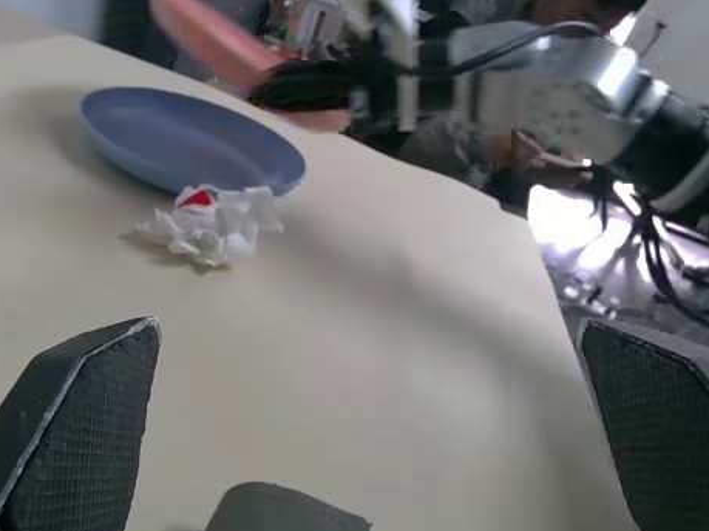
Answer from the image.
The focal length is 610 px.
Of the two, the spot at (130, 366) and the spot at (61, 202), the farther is the spot at (61, 202).
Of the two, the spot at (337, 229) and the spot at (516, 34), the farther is the spot at (337, 229).
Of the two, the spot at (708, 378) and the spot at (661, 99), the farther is the spot at (661, 99).
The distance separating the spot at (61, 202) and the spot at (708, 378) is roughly 0.39 metres.
